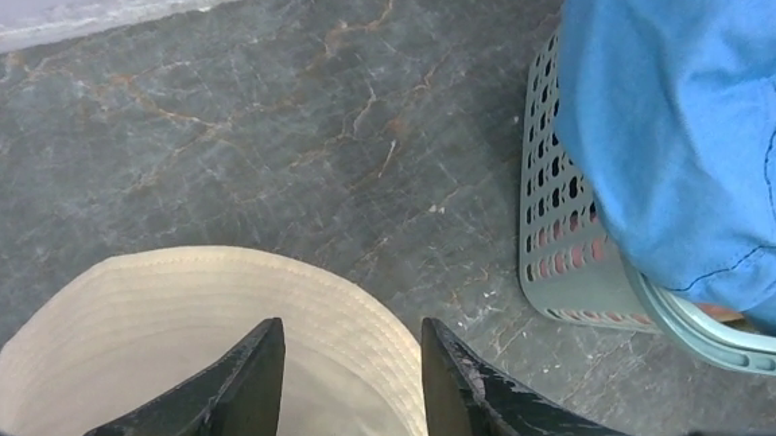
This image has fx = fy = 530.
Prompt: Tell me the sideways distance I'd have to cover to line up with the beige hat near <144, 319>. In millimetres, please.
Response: left by 91 mm

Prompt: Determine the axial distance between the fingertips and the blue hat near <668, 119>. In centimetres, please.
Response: 7.5 cm

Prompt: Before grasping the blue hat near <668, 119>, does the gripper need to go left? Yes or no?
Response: no

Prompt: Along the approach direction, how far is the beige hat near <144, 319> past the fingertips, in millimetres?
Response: 46 mm

